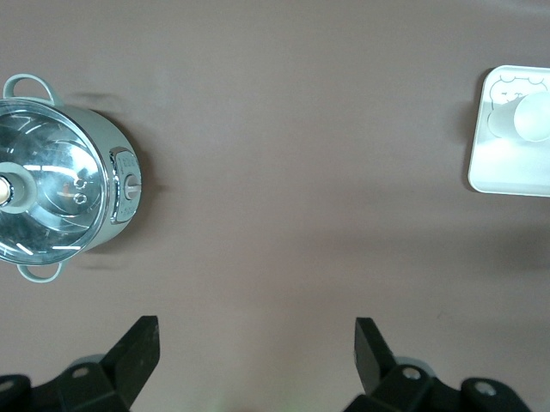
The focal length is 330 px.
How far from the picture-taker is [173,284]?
65.0cm

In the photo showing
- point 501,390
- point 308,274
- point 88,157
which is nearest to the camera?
point 501,390

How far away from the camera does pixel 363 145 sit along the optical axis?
602 mm

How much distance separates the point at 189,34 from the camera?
1.866 ft

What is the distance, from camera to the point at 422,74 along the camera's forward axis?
58.0cm

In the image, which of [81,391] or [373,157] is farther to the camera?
[373,157]

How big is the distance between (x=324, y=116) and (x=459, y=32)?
26.9cm

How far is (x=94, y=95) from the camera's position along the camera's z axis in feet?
1.925

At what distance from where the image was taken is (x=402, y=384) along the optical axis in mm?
101

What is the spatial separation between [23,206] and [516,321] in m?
0.883

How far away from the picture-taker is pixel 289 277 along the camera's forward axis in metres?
0.647

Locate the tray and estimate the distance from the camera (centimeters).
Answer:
(508, 176), 60.7 centimeters

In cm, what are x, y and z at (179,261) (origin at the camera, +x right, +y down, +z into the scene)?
(-19.0, 10.0, 64.1)

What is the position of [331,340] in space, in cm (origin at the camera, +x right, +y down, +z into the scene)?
(10.8, 26.4, 67.0)

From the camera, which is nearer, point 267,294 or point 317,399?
point 267,294

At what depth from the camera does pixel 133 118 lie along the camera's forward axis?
594 millimetres

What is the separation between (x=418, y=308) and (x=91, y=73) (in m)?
0.751

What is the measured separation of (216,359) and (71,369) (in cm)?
62.7
